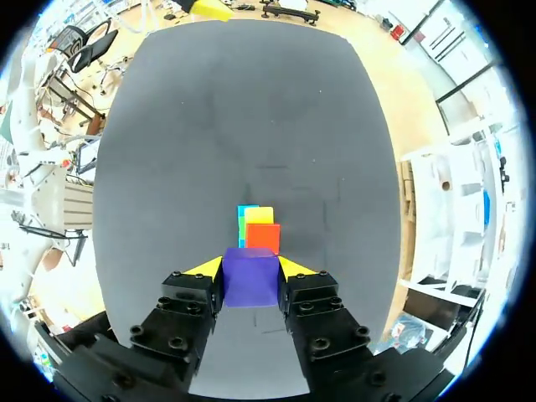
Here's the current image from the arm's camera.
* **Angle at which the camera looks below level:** 80°
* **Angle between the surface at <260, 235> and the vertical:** 88°
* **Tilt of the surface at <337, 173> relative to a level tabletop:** 0°
